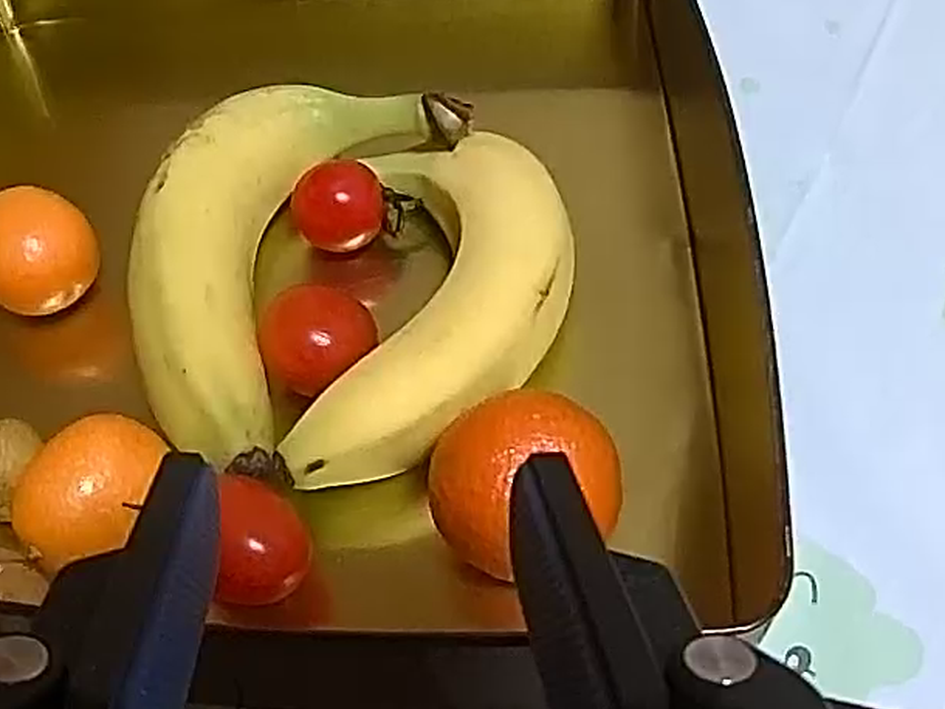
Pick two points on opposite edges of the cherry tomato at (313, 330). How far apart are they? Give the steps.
Physical size ≈ 2.7 cm
Edge pixels: (268, 367), (354, 298)
Size in the image = √((354 - 268)² + (367 - 298)²) = 110 px
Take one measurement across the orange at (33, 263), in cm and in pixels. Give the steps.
Physical size ≈ 3.6 cm
Edge pixels: (33, 186), (33, 316)
Size in the image = 316 - 186 = 130 px
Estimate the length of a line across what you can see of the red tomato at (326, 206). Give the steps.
Physical size ≈ 2.7 cm
Edge pixels: (290, 206), (386, 206)
Size in the image = 386 - 290 = 96 px
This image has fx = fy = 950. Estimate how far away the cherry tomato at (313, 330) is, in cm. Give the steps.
Distance from the camera = focal length × physical size / size in the image = 950 × 2.7 / 110 = 23.3 cm
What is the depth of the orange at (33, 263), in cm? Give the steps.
Distance from the camera = focal length × physical size / size in the image = 950 × 3.6 / 130 = 26.3 cm
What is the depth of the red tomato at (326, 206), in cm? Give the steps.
Distance from the camera = focal length × physical size / size in the image = 950 × 2.7 / 96 = 26.7 cm
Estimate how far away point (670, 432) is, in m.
0.217
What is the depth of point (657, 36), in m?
0.318
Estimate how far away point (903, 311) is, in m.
0.233
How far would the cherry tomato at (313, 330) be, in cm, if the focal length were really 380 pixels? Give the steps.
Distance from the camera = focal length × physical size / size in the image = 380 × 2.7 / 110 = 9.3 cm
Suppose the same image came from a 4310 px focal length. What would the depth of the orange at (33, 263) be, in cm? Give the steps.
Distance from the camera = focal length × physical size / size in the image = 4310 × 3.6 / 130 = 119.4 cm
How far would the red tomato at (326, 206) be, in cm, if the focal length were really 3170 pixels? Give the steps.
Distance from the camera = focal length × physical size / size in the image = 3170 × 2.7 / 96 = 89.2 cm
